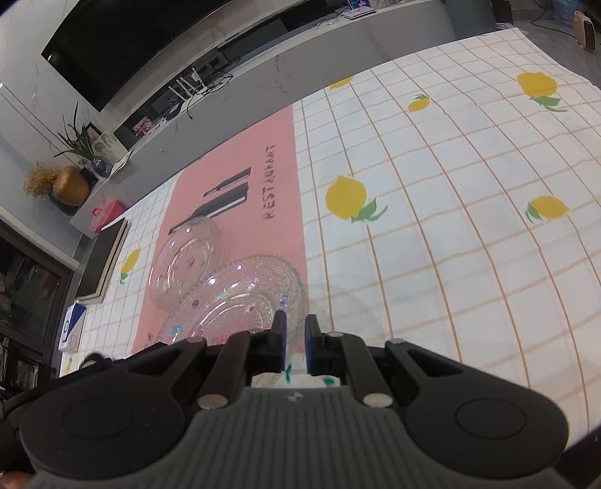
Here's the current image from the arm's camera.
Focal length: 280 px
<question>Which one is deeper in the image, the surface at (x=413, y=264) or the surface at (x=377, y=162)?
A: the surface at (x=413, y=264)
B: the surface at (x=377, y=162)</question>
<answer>B</answer>
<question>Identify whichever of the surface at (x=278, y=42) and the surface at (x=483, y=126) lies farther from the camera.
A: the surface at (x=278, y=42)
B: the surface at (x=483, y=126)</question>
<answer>A</answer>
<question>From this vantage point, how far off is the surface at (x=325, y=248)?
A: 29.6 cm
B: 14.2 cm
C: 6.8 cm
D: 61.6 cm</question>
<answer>A</answer>
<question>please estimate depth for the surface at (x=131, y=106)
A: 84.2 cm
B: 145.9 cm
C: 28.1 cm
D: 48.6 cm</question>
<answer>B</answer>
